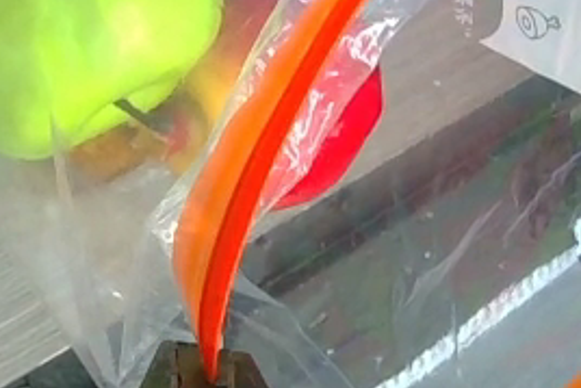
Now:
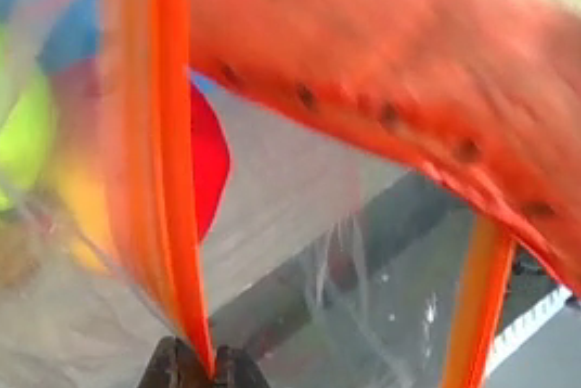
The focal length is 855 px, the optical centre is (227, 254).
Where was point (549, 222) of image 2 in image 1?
moved
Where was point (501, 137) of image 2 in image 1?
moved
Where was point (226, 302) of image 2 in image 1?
[283, 221]
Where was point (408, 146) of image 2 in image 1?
moved
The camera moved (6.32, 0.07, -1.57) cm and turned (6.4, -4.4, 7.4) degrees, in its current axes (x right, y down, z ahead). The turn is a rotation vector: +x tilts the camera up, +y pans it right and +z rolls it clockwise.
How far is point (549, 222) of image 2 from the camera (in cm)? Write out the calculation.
In image 1: it moved, so can't triangulate
Depth by eye ≈ 16.9 cm
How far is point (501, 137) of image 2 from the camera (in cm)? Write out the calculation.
In image 1: it moved, so can't triangulate
Depth by eye ≈ 15.8 cm
